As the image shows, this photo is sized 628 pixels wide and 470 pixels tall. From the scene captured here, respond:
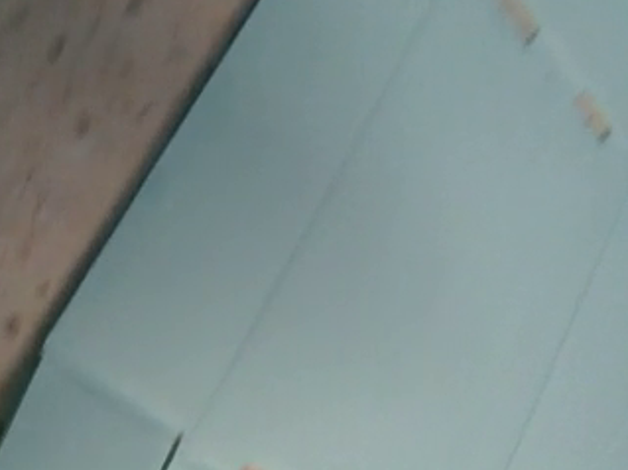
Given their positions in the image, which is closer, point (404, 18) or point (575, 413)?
point (404, 18)

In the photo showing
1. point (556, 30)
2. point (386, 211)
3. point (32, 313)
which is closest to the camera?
point (32, 313)

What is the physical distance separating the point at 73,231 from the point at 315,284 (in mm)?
61

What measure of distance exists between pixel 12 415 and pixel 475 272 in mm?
131

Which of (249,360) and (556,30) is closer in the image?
(249,360)

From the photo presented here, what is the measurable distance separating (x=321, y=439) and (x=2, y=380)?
0.080 meters

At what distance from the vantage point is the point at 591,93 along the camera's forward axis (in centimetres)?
24.9

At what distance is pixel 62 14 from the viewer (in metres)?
0.142

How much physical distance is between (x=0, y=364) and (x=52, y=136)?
0.044 meters

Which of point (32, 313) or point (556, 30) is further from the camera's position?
point (556, 30)

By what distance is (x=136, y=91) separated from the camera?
6.00 inches

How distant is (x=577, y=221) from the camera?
24.6 centimetres

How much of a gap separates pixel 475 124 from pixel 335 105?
4.9 centimetres

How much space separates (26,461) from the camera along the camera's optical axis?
138 mm

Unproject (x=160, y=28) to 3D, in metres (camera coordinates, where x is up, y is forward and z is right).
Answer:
(0.042, 0.155, -0.031)

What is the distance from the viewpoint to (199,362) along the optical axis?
163mm

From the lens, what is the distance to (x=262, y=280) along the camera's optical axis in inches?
6.80

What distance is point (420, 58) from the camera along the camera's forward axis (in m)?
0.202

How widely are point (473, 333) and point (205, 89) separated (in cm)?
10.4

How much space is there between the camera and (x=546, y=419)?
0.785 feet

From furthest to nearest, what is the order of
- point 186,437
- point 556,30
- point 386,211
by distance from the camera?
point 556,30 > point 386,211 > point 186,437

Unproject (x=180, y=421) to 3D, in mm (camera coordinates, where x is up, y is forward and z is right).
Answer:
(-40, 160, -29)

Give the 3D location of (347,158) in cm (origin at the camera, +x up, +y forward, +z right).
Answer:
(1.8, 18.8, 0.7)
